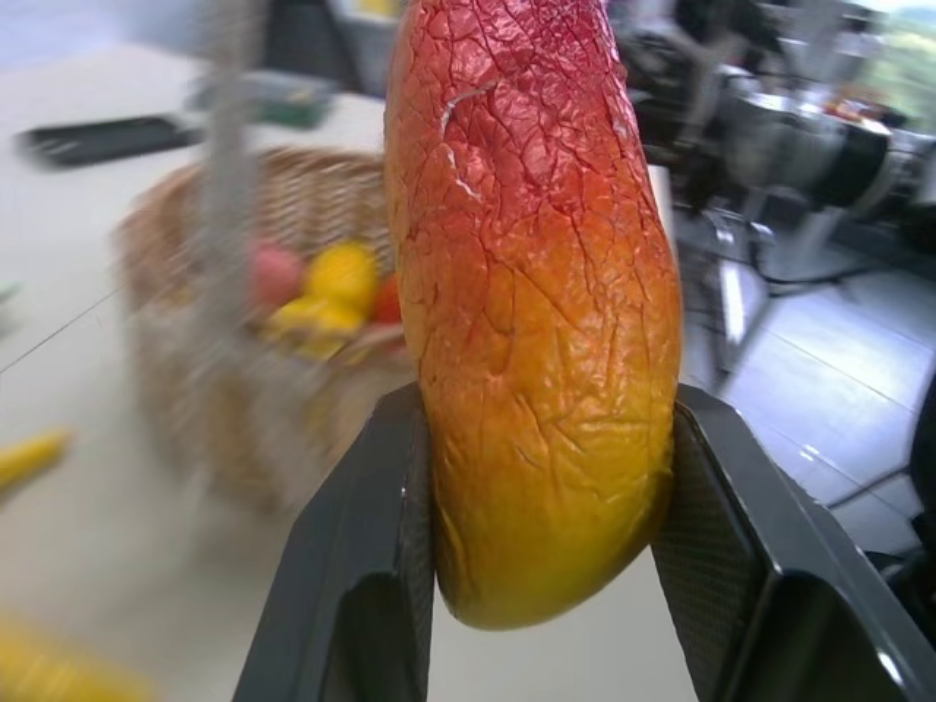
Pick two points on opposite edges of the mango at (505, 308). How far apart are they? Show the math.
Actual size ≈ 3.7 cm
Edge pixels: (406, 322), (678, 284)
Apparent size = sqrt((678 - 406)^2 + (322 - 284)^2) = 275 px
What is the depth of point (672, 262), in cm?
7.9
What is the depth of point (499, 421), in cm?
6.8
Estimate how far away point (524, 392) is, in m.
0.07
